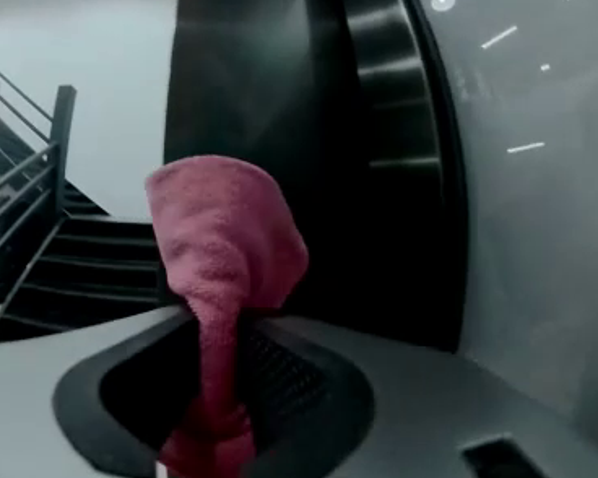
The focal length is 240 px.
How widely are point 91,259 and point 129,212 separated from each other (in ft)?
4.868

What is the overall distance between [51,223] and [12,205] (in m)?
0.571

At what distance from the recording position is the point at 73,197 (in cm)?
223.4

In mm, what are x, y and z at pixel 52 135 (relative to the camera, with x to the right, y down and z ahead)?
(-2154, -836, 1303)

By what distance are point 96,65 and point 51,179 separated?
216.4 centimetres

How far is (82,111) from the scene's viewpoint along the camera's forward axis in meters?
2.100

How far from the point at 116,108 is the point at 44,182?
170.1 cm

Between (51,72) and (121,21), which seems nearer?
(51,72)

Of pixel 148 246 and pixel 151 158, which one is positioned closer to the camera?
pixel 148 246

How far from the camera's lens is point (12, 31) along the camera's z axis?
1.086 m

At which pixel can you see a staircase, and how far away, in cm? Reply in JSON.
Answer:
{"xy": [70, 246], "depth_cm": 142.3}

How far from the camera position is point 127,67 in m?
2.294

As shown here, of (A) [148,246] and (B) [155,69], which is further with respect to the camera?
(B) [155,69]

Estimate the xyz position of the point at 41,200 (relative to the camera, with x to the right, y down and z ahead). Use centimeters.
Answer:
(-208.5, -19.9, 127.6)

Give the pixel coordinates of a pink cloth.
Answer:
[221, 236]

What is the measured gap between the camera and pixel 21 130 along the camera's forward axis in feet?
4.200

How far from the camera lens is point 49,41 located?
1519 mm

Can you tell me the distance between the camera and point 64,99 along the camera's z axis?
128.4 cm

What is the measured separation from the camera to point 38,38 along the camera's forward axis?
4.576 ft
